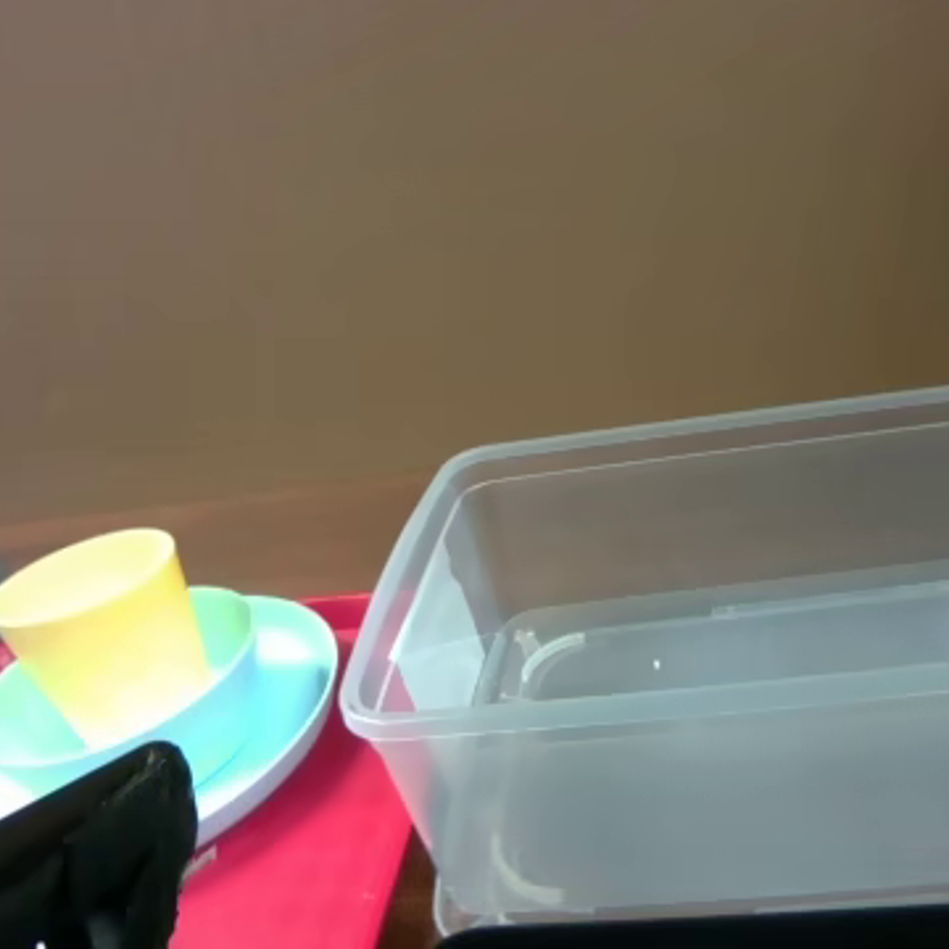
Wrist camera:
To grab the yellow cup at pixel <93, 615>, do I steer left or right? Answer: Easy: left.
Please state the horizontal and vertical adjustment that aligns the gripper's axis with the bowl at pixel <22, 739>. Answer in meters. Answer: Go 0.243 meters left and 0.176 meters down.
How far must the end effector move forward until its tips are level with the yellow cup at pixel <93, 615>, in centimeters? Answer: I'd say 21.0 centimeters.
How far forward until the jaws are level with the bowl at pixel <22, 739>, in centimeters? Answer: About 20.1 centimeters along the axis.
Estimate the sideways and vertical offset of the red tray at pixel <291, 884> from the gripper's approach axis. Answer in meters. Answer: It's 0.115 meters left and 0.196 meters down.
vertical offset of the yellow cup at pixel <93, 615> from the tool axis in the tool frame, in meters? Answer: Shift 0.121 meters down.
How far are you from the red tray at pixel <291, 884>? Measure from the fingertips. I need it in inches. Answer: 10.7 inches, roughly.
